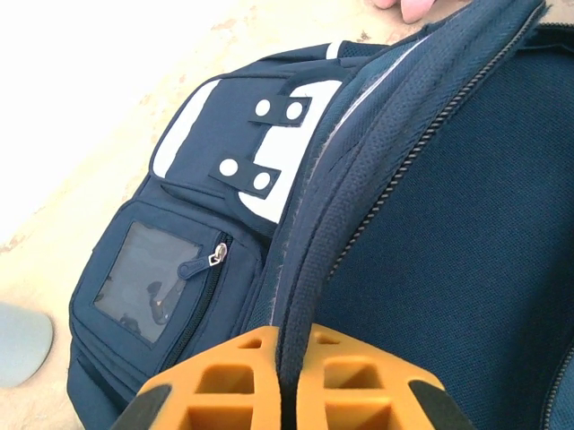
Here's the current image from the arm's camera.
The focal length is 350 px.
farther item, the spot at pixel (x=145, y=217) vs the spot at pixel (x=26, y=209) = spot at pixel (x=26, y=209)
sensor-to-spot at pixel (x=65, y=245) distance (inches) = 17.2
the spot at pixel (x=385, y=364) depth (inches) = 2.7
camera depth of the spot at pixel (x=73, y=229) (inches) = 17.6
viewer distance to the spot at pixel (x=395, y=379) (inches) = 2.5
range to the spot at pixel (x=422, y=372) (inches) = 2.6
distance between the spot at pixel (x=65, y=245) and the spot at pixel (x=385, y=364) (inches) = 18.5
